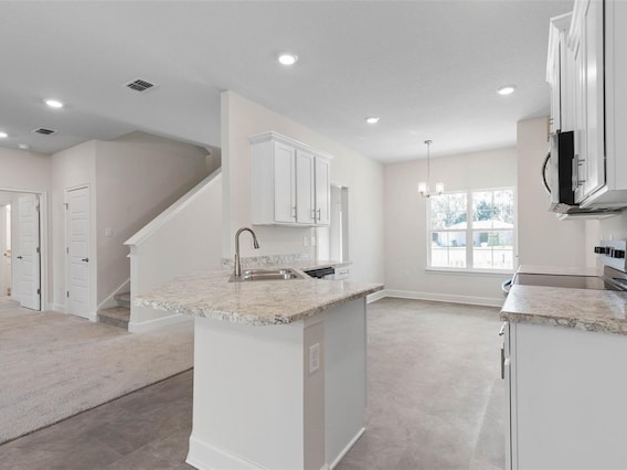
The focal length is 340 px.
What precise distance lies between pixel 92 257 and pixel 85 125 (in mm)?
1920

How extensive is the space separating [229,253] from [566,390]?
9.54ft

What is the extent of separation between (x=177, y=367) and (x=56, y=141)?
4264 millimetres

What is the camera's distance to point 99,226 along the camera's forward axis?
522 centimetres

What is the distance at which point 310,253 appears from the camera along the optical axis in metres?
4.83

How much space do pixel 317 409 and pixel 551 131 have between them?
2214 millimetres

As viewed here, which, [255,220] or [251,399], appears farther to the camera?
[255,220]

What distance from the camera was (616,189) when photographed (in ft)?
3.62

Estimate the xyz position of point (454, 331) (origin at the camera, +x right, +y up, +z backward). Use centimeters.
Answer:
(183, -125, -431)

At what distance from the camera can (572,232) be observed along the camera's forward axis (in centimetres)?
410

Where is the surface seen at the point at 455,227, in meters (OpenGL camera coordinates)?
(2.68, 0.13, -6.26)

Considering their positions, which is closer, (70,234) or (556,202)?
(556,202)

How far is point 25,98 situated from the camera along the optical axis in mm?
3661

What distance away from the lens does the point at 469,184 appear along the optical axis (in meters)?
6.03

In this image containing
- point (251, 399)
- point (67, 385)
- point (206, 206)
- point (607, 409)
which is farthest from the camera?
point (206, 206)

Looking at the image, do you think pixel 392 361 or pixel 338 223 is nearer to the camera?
pixel 392 361

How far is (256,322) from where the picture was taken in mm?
1263

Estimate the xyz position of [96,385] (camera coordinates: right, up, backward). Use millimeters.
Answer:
(-1819, -1269, -2932)

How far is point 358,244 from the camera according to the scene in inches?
237

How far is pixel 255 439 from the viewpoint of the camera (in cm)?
165

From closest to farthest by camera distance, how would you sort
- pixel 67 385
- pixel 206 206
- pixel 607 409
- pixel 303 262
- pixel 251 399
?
pixel 607 409, pixel 251 399, pixel 67 385, pixel 303 262, pixel 206 206

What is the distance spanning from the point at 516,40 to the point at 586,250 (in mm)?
2870

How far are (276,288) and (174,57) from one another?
7.11ft
